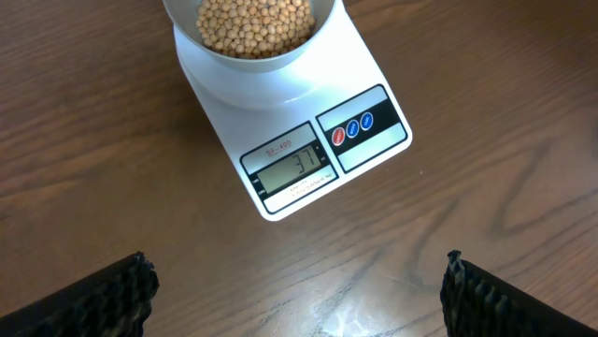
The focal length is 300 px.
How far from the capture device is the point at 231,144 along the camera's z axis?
0.25 meters

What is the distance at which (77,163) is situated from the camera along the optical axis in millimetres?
259

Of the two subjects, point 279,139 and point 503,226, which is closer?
point 279,139

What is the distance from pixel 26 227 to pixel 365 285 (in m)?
0.29

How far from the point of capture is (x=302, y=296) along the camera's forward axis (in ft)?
0.86

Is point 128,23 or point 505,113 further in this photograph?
point 505,113

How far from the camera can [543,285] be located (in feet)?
0.92

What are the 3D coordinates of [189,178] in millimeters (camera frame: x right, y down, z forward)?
(-99, 8, 266)

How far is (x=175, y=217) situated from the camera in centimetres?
26.1

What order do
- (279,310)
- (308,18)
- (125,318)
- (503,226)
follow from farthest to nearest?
(503,226) → (279,310) → (308,18) → (125,318)

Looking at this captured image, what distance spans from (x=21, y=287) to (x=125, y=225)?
92mm

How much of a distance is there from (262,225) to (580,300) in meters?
0.30

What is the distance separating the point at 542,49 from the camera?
30.9cm

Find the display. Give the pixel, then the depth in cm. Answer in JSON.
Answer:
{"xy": [298, 172], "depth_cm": 25.7}

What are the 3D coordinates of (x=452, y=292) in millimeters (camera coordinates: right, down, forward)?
(47, 38, 94)

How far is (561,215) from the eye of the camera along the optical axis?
0.29m

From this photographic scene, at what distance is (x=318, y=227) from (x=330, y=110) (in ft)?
0.34

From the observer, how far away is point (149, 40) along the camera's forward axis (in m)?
0.28
